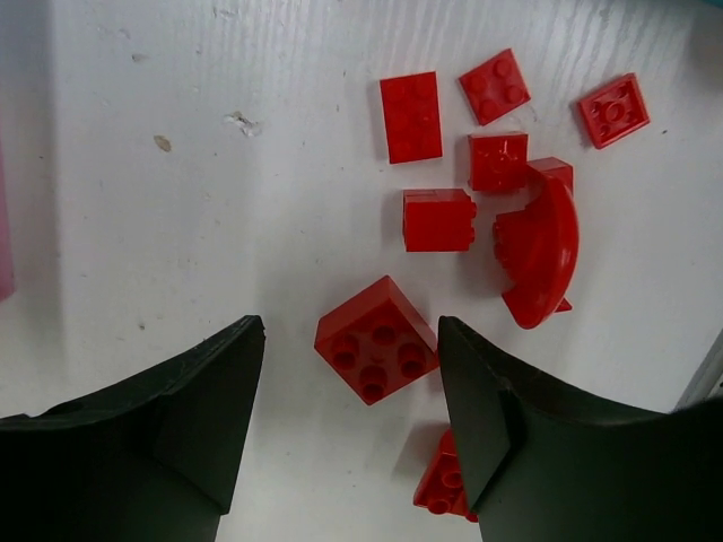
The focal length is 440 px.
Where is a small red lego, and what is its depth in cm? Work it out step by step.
Location: (613, 112)
Endpoints: (602, 87), (626, 134)
Size in pixels = √((626 − 602)² + (134 − 87)²) = 53 px
True size ≈ 1.6 cm
Depth = focal length × true size / size in pixels = 440 × 1.6 / 53 = 13.3 cm
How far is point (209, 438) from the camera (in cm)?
10.2
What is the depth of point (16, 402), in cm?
18.3
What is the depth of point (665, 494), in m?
0.042
